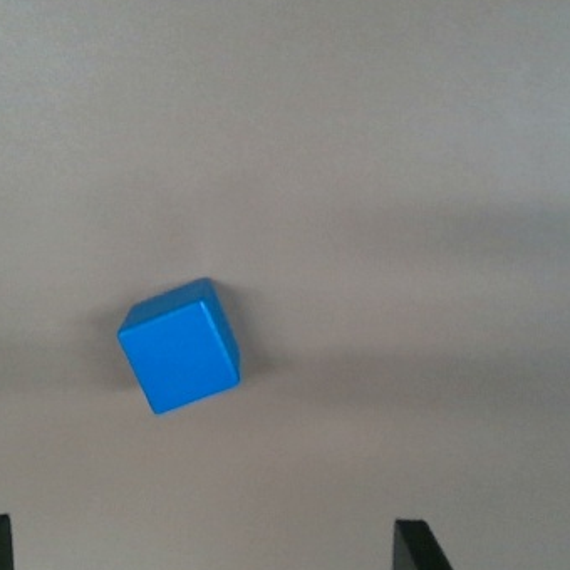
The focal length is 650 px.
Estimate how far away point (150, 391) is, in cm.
33.3
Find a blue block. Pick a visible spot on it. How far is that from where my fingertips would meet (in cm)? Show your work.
Where the fingertips would meet: at (209, 535), depth ~ 16.4 cm
Blue block: at (181, 346), depth ~ 32.9 cm
Forward = object depth - fingertip depth = 32.9 - 16.4 = 16.5 cm
Right of the fingertips ~ -2.5 cm
Down from the fingertips ~ -3.6 cm
Total distance = sqrt(forward**2 + right**2 + down**2) = sqrt(16.5**2 + (-2.5)**2 + (-3.6)**2) = 17.1 cm
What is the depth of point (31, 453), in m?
0.394
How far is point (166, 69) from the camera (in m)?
0.339
